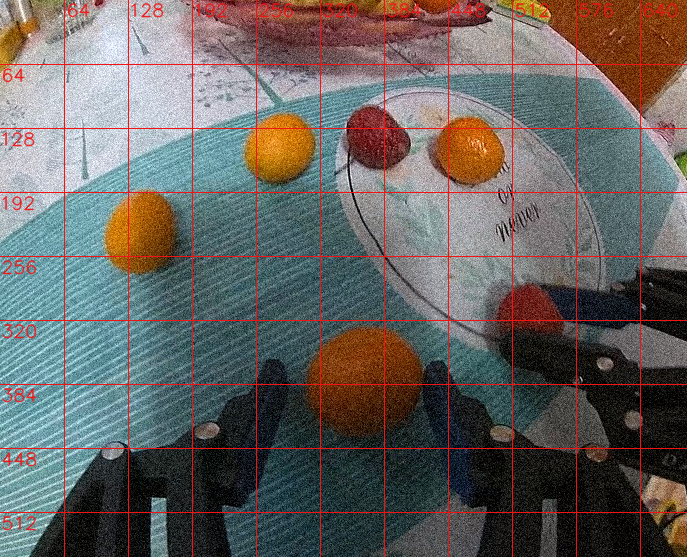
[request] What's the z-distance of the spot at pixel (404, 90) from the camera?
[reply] 0.212 m
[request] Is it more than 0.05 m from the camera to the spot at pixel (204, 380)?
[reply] yes
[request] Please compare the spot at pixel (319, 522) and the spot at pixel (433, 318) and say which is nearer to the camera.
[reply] the spot at pixel (319, 522)
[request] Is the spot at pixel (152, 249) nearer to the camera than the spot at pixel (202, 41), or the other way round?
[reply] the spot at pixel (152, 249)
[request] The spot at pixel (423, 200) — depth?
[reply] 0.172 m
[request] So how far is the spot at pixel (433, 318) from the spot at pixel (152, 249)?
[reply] 0.124 m
